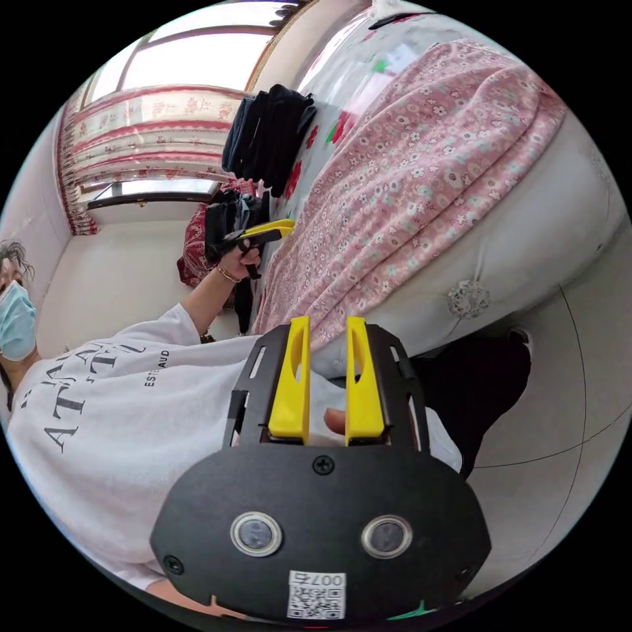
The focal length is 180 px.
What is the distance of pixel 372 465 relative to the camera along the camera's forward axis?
0.043 meters

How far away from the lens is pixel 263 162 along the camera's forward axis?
0.500 meters

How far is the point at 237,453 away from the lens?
0.047 metres

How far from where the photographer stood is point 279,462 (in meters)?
0.045

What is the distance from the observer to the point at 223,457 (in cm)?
4.5
